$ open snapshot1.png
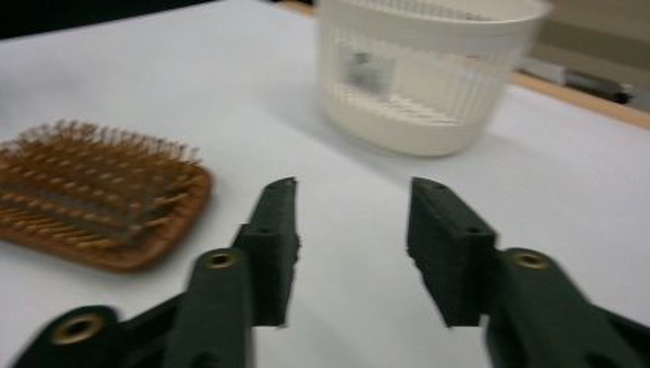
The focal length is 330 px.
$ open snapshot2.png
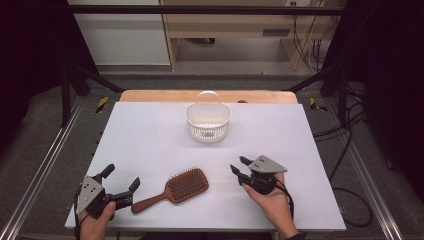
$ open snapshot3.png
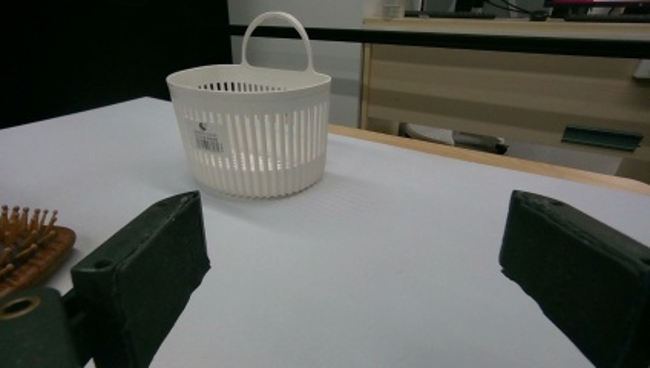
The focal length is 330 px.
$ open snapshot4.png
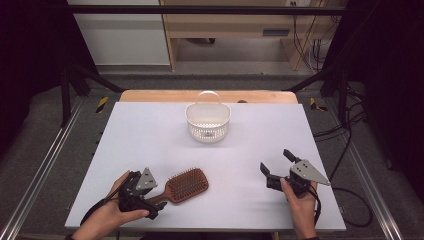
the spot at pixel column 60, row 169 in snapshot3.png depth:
365 millimeters.
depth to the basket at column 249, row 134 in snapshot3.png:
275 millimeters.
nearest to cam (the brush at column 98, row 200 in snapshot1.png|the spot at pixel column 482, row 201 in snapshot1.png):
The brush at column 98, row 200 in snapshot1.png.
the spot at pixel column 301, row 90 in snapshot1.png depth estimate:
329 millimeters.
